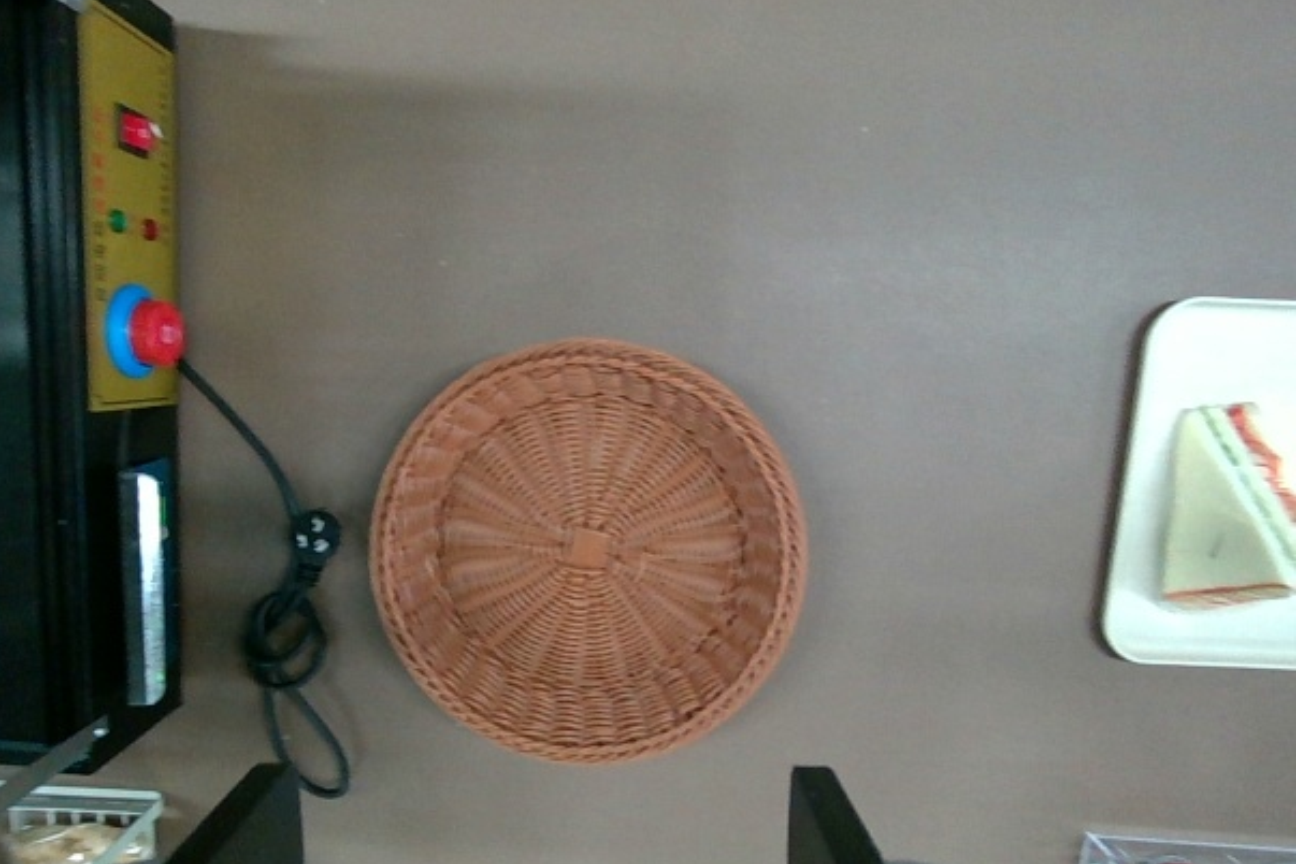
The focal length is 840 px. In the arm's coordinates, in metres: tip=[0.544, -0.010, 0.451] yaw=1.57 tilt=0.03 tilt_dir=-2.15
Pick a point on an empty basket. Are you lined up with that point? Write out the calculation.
Empty basket: at (585, 549)
Spot straight below the gripper: (611, 494)
Error right in the image ~ -0.019 m
Error up in the image ~ -0.040 m
Image right, in the arm's axes = (cos(yaw), sin(yaw)) = (cos(1.57), sin(1.57)) = (0.001, 1.000)
Image up, in the arm's axes = (-sin(yaw), cos(yaw)) = (-1.000, 0.001)
Move = error right * image right + error up * image up = -0.019 * (0.001, 1.000) + (-0.040) * (-1.000, 0.001) = (0.040, -0.019) m
Goal = tip + move = (0.544, -0.010) + (0.040, -0.019) = (0.584, -0.029) m
Length of the move = sqrt(0.040**2 + (-0.019)**2) = 0.044 m
Lined up (within 0.02 m)? 0.044 >= 0.02, so no
